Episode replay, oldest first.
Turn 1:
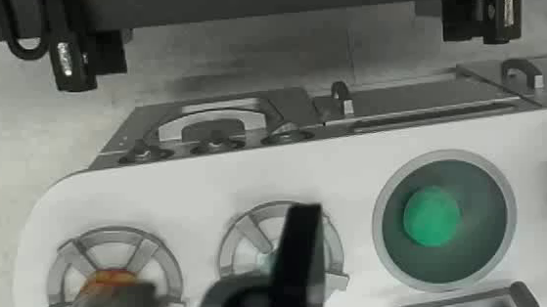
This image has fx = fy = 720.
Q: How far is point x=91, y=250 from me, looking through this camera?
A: Roughly 76.6cm.
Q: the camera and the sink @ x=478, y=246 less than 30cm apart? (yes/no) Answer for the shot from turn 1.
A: No.
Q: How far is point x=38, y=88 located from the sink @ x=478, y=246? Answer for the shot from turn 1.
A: Roughly 74.1cm.
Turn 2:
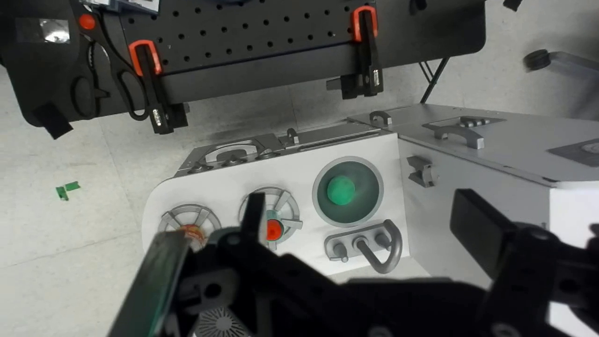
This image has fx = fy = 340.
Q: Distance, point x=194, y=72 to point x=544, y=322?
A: Roughly 41.1cm.
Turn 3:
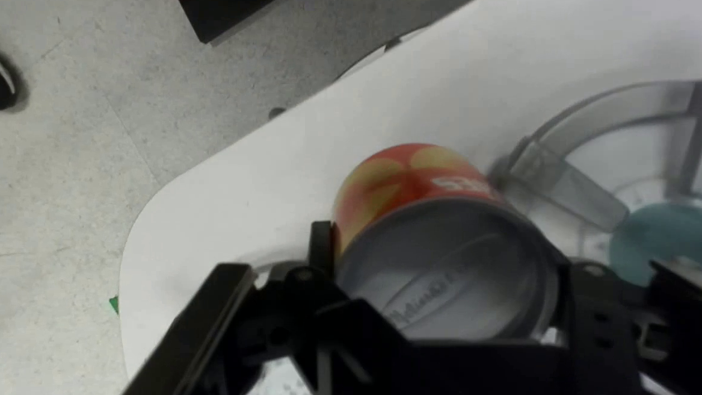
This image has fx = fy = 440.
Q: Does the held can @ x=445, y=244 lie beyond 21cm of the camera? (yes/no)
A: No.
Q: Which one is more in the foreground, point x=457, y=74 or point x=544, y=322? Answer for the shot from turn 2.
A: Point x=544, y=322.
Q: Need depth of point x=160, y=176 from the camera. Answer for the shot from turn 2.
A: Roughly 113.2cm.
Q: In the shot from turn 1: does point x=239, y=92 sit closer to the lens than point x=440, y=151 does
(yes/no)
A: No.
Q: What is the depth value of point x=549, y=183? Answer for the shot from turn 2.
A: Roughly 36.2cm.
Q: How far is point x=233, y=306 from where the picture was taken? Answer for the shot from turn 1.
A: Roughly 11.5cm.
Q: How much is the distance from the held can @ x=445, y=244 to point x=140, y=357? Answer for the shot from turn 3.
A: Roughly 19.7cm.
